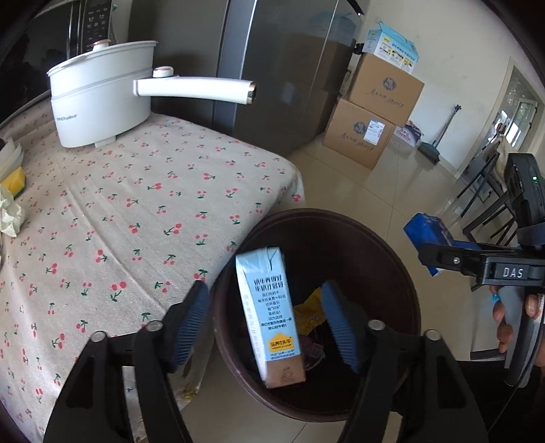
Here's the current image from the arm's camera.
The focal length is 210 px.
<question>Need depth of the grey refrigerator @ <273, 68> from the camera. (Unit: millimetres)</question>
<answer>about 406 mm</answer>
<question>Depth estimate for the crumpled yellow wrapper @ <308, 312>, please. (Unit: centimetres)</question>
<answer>about 40.5 cm</answer>
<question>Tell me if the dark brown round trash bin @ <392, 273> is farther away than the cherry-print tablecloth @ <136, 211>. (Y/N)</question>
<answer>Y</answer>
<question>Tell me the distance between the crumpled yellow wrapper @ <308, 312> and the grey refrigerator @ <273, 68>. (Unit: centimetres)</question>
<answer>about 57.5 cm</answer>
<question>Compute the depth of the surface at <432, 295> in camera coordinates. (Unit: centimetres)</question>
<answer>about 59.9 cm</answer>
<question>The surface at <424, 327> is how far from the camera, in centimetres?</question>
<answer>about 50.7 cm</answer>
